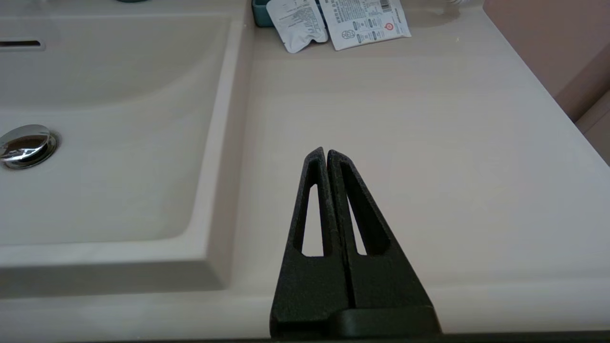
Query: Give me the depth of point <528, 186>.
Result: I'd say 29.8 cm.
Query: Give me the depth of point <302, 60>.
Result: I'd say 42.4 cm.
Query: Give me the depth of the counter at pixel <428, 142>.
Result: I'd say 33.4 cm.
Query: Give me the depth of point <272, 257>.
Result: I'd say 26.2 cm.
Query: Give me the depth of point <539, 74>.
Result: I'd say 66.9 cm.
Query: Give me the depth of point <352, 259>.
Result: I'd say 7.9 cm.
